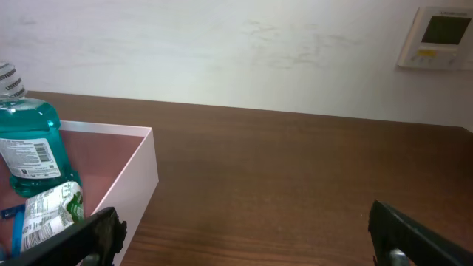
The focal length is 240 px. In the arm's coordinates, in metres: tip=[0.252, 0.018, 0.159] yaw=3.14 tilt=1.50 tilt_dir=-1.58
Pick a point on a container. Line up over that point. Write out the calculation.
Container: pixel (133, 178)
Going straight down, the gripper lands: below the picture
Error right in the picture ≈ -0.105 m
Error up in the picture ≈ 0.140 m
Picture right, in the arm's axes = (cos(yaw), sin(yaw)) = (cos(3.14), sin(3.14)) = (-1.000, 0.002)
Picture up, in the arm's axes = (-sin(yaw), cos(yaw)) = (-0.002, -1.000)
Move = error right * picture right + error up * picture up = -0.105 * (-1.000, 0.002) + 0.140 * (-0.002, -1.000) = (0.105, -0.140) m
New position = tip + move = (0.252, 0.018) + (0.105, -0.140) = (0.357, -0.122) m
Length of the move = sqrt(0.105^2 + (-0.140)^2) = 0.175 m
Lined up to begin with (within 0.02 m)? 0.175 >= 0.02, so no
